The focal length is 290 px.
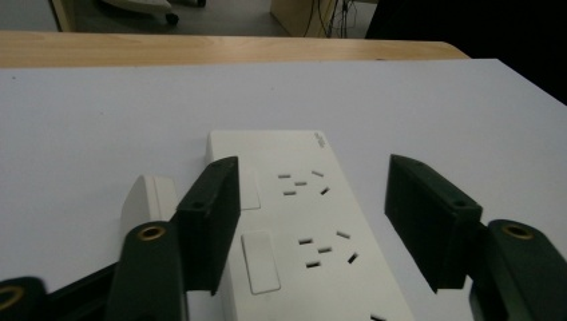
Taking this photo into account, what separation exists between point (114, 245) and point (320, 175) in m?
0.124

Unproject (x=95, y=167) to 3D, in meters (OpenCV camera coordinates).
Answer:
(-0.117, 0.005, 0.180)

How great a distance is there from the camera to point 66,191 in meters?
0.165

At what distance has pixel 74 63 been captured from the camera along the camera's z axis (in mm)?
270

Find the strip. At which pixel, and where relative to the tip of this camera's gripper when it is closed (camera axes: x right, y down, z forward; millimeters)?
[301, 221], offset (0, 27, 49)

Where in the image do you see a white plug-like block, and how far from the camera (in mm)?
[147,197], 134 mm

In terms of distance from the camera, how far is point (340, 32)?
5.515 ft

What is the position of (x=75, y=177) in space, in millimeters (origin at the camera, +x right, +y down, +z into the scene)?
(-124, 10, 172)

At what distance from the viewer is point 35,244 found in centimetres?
14.3

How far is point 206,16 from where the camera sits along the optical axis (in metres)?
1.745

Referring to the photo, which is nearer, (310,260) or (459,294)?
(310,260)

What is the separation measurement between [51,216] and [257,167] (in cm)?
11.4

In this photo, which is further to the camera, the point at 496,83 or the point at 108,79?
the point at 496,83

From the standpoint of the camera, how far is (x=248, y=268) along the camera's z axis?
0.136 metres

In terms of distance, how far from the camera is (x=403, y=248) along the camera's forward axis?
0.197m

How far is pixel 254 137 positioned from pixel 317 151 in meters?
0.045

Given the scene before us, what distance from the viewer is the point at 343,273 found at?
0.481ft

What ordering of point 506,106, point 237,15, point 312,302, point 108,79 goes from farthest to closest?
point 237,15 → point 506,106 → point 108,79 → point 312,302

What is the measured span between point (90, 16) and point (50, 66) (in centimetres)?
152.3
